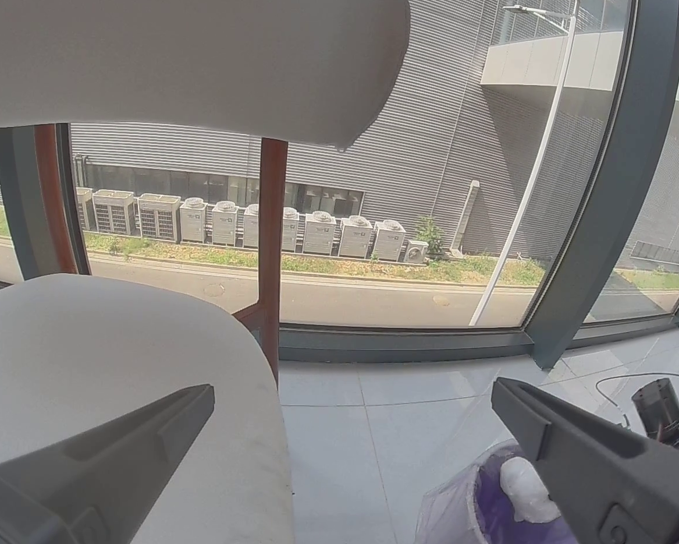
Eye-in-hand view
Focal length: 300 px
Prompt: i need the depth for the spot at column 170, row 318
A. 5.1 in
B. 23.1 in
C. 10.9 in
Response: C

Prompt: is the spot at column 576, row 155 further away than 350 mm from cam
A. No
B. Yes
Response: B

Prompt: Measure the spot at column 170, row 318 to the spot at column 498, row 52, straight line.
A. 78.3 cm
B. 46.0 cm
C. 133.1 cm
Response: A

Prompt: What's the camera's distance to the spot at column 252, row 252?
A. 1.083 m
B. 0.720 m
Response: B

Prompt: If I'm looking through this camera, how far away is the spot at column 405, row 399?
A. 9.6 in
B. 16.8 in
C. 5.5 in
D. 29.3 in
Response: D

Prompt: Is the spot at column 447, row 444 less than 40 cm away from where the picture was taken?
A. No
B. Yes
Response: A

